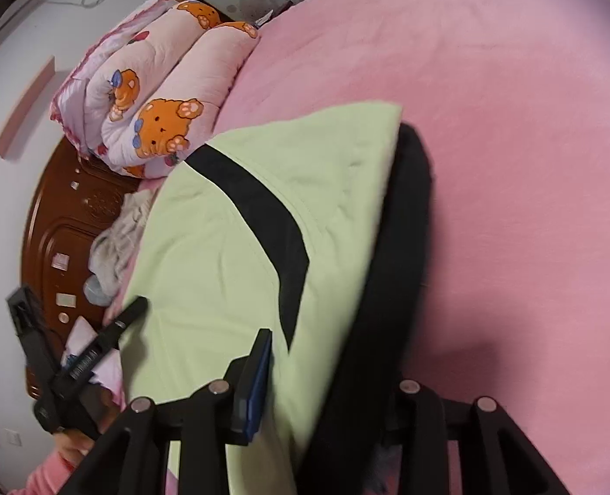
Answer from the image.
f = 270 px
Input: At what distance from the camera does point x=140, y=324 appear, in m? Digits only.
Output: 0.202
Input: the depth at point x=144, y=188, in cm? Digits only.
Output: 89.6
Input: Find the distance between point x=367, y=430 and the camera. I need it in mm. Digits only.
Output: 73
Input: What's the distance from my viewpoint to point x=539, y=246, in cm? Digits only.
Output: 12.7
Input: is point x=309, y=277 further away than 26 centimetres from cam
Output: no
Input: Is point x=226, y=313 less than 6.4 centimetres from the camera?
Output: no
